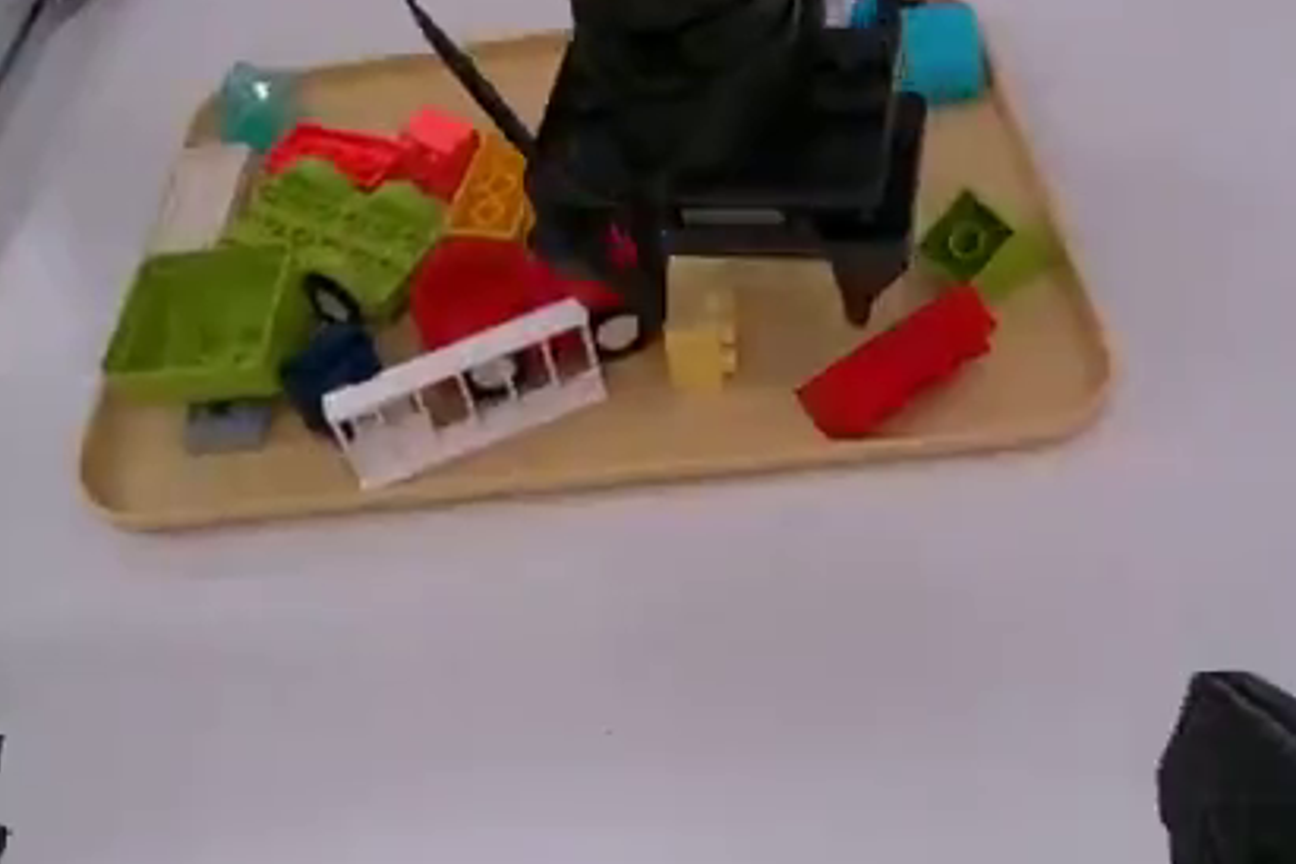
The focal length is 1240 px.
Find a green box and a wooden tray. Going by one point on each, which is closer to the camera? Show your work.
Green box: at (212, 320), depth ≈ 49.3 cm
Wooden tray: at (1039, 389), depth ≈ 43.3 cm
Depths: 43.3 < 49.3
Closer to the camera: wooden tray
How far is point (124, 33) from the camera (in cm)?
71.0
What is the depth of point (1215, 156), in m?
0.503
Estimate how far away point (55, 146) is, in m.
0.639
